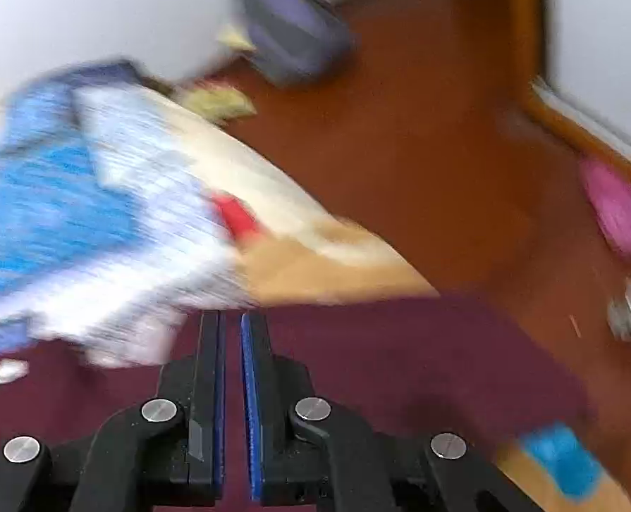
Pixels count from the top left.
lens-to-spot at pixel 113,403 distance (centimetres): 30
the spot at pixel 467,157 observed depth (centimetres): 100
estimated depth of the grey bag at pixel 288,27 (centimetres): 123
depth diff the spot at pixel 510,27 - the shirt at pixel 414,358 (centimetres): 96
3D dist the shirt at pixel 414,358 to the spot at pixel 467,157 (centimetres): 84
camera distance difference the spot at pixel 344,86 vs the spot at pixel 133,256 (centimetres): 85
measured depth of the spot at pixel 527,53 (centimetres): 82
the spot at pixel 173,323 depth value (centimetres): 35
